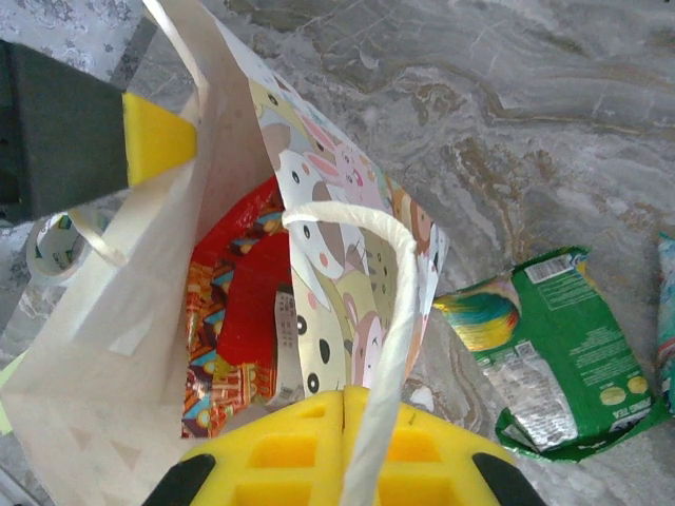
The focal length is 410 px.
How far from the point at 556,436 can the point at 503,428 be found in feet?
0.113

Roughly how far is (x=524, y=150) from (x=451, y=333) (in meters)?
0.184

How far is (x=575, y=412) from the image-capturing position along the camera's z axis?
0.285 meters

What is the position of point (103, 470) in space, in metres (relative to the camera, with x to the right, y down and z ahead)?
(-0.101, 0.093, 0.175)

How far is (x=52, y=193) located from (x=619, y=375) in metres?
0.354

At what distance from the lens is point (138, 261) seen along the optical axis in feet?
0.588

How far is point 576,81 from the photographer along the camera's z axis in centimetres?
38.3

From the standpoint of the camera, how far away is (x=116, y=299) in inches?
6.91

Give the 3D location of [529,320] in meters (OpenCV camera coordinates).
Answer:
(0.145, 0.051, 0.311)

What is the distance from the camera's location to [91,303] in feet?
0.546

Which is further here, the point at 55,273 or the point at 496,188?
the point at 55,273

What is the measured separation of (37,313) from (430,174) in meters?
0.521

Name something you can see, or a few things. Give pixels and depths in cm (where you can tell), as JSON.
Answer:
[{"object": "cord handle", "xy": [398, 320]}, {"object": "tape roll", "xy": [47, 248], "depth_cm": 49.7}, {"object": "large red packet", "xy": [248, 306], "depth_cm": 22.2}]

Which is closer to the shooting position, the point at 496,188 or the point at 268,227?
the point at 268,227

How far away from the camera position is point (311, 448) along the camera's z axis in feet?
0.231

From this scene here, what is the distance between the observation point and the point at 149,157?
0.533ft

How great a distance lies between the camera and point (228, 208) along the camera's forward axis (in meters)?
0.231

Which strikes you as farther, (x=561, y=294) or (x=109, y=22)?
(x=109, y=22)
